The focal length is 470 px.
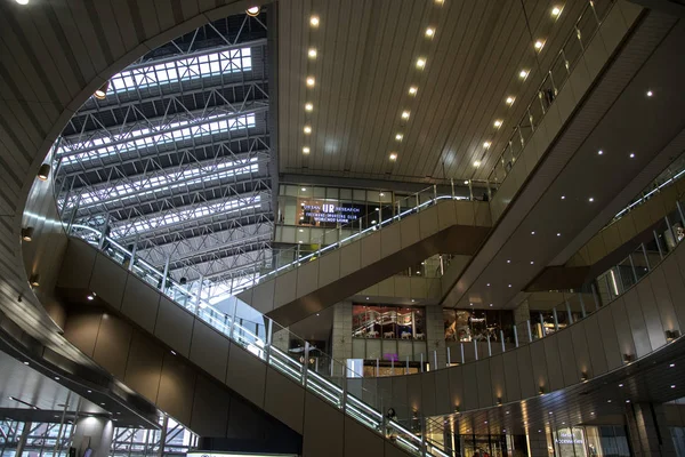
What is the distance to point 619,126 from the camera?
12.1m

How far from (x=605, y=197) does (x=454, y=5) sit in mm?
8099

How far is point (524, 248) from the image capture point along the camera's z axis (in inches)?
736

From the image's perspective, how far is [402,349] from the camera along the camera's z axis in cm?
2538

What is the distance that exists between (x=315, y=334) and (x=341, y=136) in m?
13.2

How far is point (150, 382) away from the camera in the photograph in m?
12.7

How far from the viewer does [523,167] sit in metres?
15.3

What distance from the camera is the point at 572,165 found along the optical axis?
1380 centimetres

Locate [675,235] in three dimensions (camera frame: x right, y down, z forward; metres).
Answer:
(7.68, 0.17, 10.85)

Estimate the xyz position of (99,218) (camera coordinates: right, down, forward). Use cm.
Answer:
(-620, -25, 1201)

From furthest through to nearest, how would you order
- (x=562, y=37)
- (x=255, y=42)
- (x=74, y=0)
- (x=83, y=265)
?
(x=255, y=42), (x=562, y=37), (x=83, y=265), (x=74, y=0)

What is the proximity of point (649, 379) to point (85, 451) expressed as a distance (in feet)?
75.1

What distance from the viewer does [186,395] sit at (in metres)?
13.4

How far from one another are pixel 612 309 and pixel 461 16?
1066cm

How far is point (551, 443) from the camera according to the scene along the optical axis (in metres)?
25.2

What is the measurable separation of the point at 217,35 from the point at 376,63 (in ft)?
29.4

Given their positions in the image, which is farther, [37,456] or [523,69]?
[37,456]

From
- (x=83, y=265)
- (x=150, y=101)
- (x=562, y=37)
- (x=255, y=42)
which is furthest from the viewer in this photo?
(x=150, y=101)

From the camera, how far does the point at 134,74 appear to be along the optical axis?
24.2m

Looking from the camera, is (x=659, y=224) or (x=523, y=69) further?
(x=523, y=69)

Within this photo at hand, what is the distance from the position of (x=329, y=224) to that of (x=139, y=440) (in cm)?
2049

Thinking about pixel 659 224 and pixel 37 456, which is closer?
pixel 659 224

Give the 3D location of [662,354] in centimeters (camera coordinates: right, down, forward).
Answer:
(787, 310, 1155)
